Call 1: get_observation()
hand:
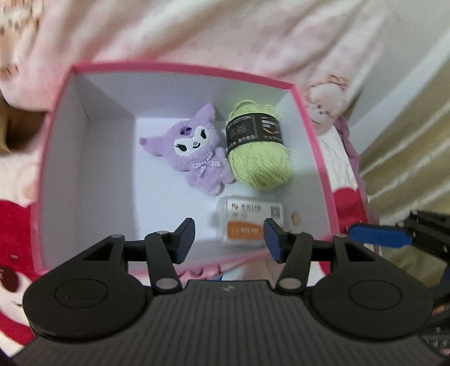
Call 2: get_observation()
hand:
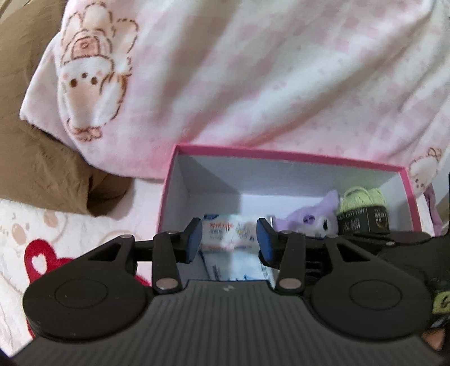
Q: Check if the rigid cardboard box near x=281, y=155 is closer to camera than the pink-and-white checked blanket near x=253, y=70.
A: Nope
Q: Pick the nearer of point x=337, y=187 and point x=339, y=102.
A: point x=339, y=102
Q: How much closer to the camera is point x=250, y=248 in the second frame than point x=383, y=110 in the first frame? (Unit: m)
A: 0.444
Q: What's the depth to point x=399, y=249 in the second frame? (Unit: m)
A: 0.110
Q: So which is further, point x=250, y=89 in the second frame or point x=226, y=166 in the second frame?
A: point x=226, y=166 in the second frame
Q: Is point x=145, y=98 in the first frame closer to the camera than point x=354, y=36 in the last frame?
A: Nope
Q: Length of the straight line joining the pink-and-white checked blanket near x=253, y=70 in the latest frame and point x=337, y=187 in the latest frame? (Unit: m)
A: 0.183
